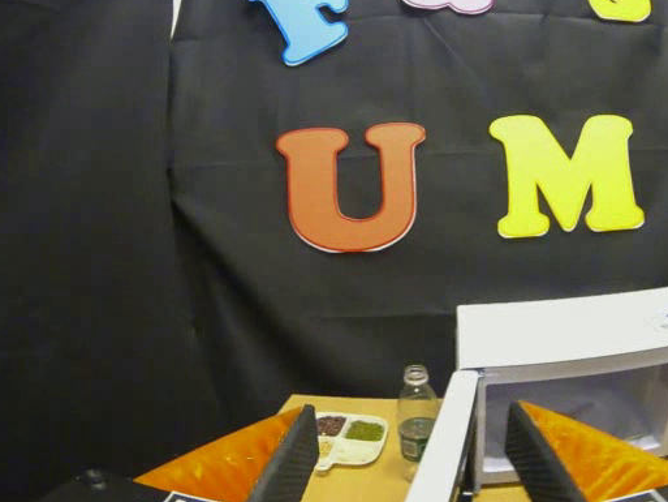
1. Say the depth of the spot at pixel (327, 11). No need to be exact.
79 centimeters
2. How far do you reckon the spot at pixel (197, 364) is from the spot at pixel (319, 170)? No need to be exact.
54 centimeters
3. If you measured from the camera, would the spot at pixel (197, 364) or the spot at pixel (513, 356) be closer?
the spot at pixel (513, 356)
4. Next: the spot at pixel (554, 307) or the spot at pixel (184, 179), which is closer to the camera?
the spot at pixel (554, 307)
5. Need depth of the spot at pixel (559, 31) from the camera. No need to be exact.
70 centimeters
